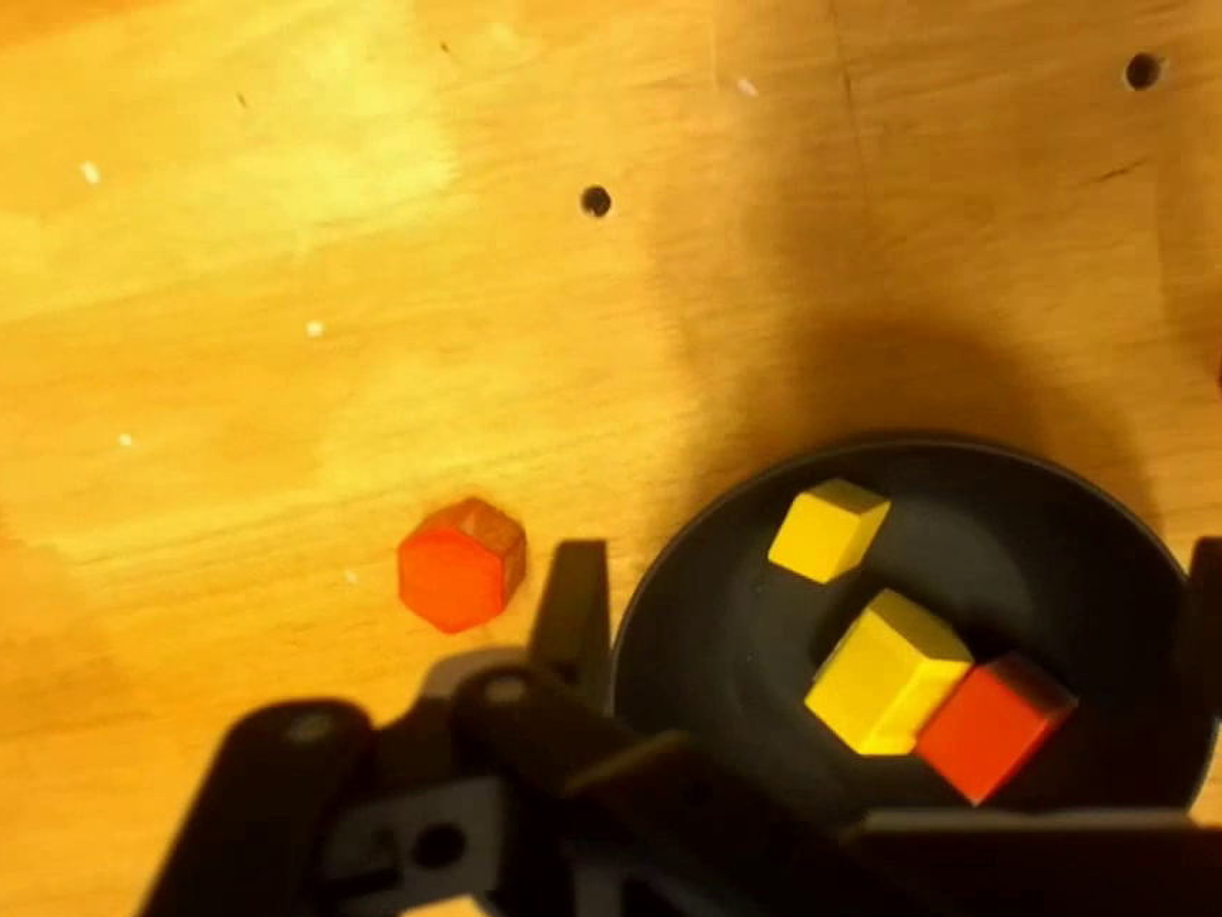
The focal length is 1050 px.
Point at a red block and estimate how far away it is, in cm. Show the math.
Location: (986, 733)
Opposite edges: (944, 777), (1040, 667)
Apparent size = √((1040 - 944)² + (777 - 667)²) = 146 px
True size ≈ 4.6 cm
Distance = focal length · true size / apparent size = 1050 · 4.6 / 146 = 33.1 cm
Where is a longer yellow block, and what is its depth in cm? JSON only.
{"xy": [881, 682], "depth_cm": 31.8}
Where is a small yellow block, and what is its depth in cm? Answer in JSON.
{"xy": [827, 538], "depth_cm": 31.3}
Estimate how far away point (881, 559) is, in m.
0.341
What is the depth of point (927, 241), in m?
0.312
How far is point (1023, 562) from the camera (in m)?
0.333
